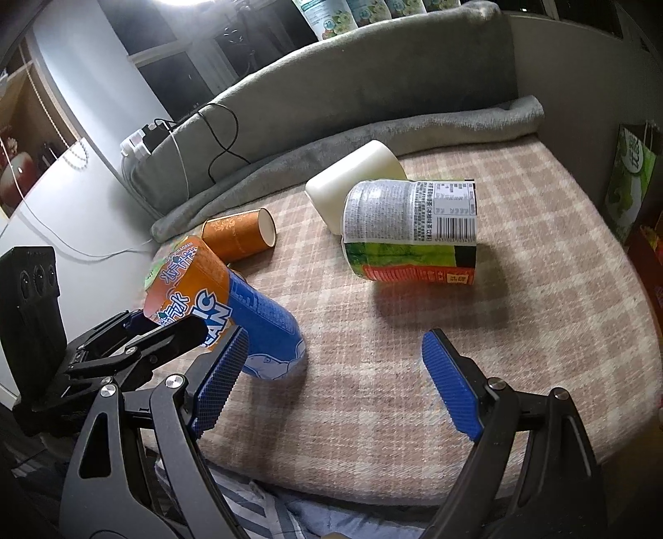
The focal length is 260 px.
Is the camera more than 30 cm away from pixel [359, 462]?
No.
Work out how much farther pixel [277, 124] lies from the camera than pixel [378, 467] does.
23.9 cm.
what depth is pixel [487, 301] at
17.3 cm.
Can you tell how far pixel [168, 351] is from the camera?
11.1 cm.
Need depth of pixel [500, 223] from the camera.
20.8 cm.
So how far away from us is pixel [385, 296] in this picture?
21.8 cm.
